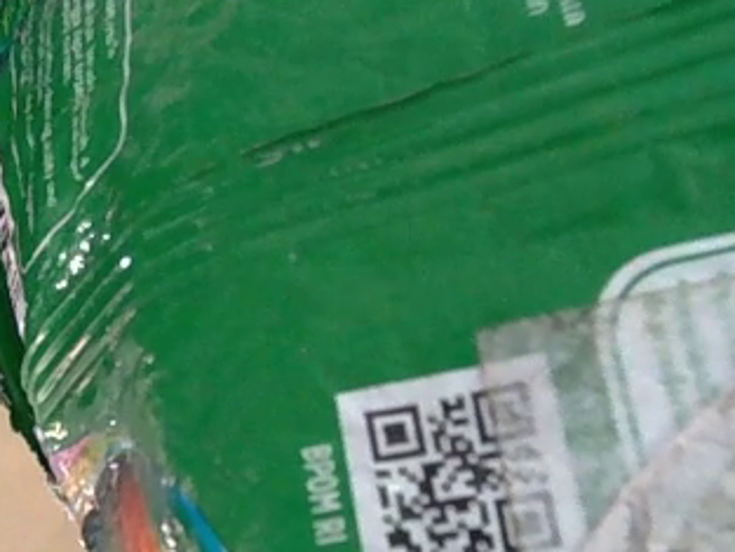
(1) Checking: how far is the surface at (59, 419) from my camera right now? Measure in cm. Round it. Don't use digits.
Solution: seven centimetres
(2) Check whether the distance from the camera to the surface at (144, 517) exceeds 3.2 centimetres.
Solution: yes
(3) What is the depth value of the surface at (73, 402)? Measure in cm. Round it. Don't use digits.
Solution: seven centimetres
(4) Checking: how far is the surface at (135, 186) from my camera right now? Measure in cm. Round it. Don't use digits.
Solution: seven centimetres
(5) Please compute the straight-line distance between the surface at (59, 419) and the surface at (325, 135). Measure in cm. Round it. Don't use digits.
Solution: three centimetres
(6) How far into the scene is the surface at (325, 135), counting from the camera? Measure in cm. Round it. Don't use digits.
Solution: six centimetres
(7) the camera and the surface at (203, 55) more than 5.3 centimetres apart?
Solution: yes
